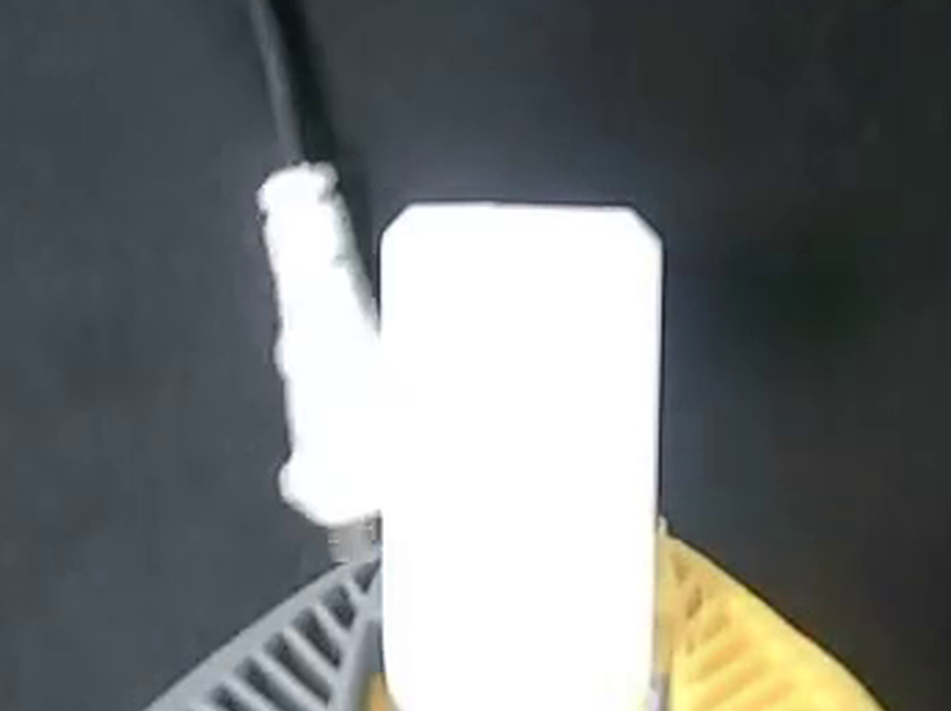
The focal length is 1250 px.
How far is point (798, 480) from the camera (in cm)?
15.3
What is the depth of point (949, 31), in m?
0.132
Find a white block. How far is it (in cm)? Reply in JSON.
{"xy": [525, 439], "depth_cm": 10.4}
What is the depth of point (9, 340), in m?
0.148
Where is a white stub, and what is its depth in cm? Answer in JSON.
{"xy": [307, 312], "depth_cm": 13.3}
